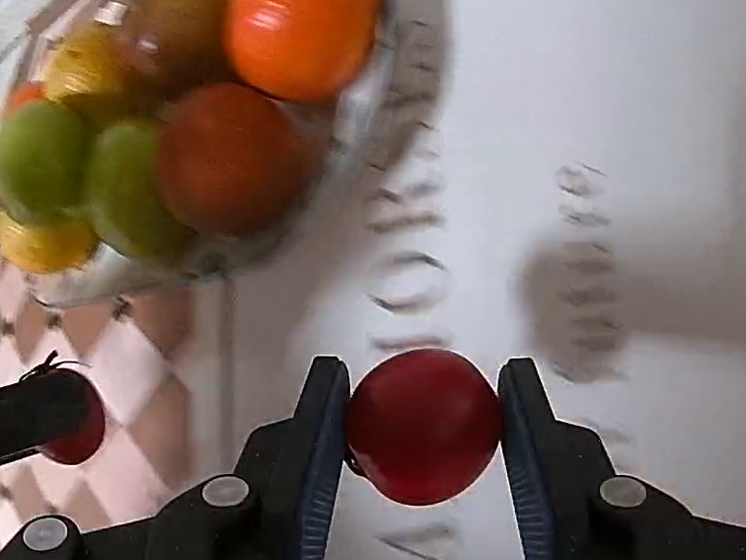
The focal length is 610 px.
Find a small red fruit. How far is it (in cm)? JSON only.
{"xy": [422, 415], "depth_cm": 10.1}
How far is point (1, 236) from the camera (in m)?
0.266
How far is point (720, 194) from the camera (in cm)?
16.0
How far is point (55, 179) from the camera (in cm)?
22.8
